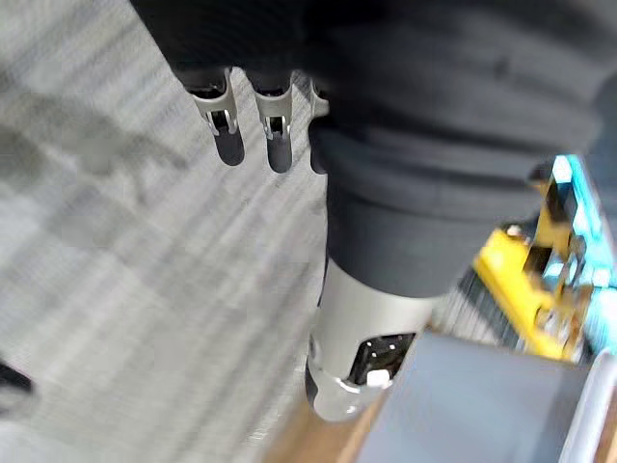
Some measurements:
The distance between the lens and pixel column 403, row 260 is 6 centimetres.
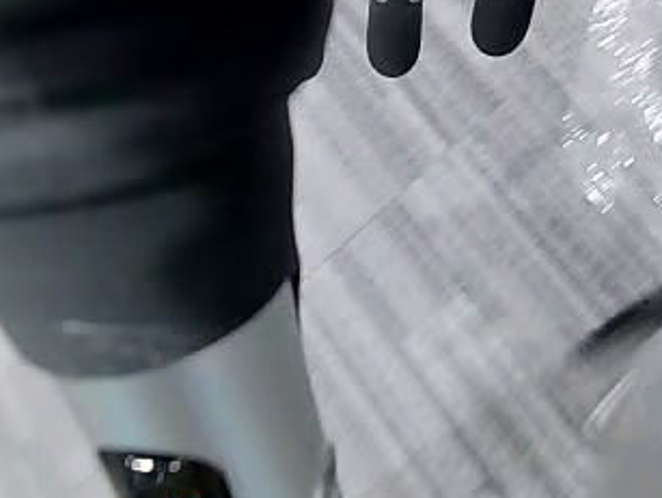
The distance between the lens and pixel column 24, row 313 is 7 centimetres.
